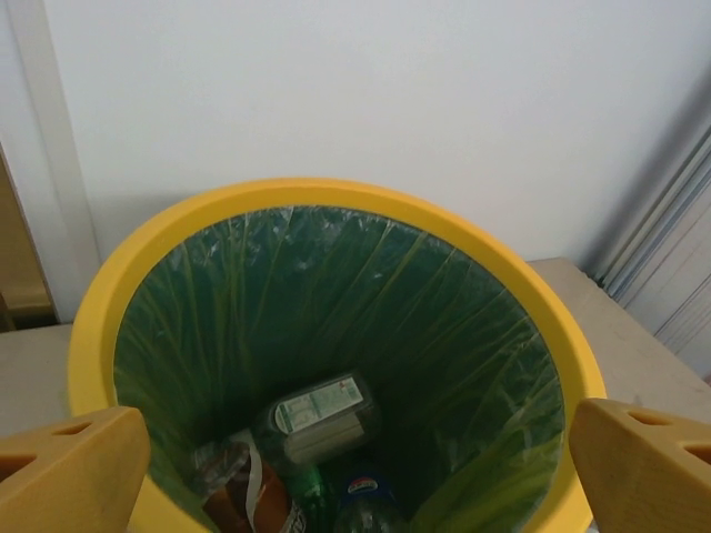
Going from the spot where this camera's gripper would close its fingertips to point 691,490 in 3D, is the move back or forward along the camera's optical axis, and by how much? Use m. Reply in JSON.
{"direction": "back", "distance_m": 0.034}

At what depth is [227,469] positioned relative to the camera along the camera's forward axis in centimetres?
31.0

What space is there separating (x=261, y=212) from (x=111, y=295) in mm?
130

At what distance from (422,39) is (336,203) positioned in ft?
0.948

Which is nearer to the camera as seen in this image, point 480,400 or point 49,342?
point 480,400

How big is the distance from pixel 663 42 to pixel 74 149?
802 millimetres

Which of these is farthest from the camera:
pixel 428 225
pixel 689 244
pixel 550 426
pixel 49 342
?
pixel 689 244

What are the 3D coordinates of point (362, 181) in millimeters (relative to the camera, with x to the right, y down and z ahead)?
(16, -115, 606)

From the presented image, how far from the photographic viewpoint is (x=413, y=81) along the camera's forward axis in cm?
53.5

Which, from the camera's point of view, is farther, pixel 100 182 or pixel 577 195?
pixel 577 195

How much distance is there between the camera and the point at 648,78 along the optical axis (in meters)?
0.667

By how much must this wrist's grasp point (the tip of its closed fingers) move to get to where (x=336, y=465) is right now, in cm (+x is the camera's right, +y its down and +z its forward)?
(-1.5, 16.4, 33.0)

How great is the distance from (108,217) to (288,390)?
0.303m

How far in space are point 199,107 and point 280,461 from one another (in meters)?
0.368

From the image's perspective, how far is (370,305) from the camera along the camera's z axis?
380 millimetres

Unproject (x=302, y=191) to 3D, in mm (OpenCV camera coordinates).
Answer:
(-36, -54, 326)

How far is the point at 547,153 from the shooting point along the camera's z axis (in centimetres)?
69.7

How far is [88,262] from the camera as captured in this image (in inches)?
21.17

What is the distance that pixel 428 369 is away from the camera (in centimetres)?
36.5

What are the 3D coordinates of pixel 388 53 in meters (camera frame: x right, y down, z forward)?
(0.043, -0.244, 0.500)

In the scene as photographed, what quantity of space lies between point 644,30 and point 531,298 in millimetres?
561

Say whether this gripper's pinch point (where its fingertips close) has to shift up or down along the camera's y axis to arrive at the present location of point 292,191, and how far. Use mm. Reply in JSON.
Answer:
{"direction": "up", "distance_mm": 88}

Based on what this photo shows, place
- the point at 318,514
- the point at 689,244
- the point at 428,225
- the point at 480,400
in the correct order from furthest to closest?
1. the point at 689,244
2. the point at 318,514
3. the point at 428,225
4. the point at 480,400

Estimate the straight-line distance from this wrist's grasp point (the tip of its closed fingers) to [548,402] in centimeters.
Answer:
19.3

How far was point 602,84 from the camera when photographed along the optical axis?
2.110 feet

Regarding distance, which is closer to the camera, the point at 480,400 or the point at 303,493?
the point at 480,400

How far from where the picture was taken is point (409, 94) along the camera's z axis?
0.545 metres
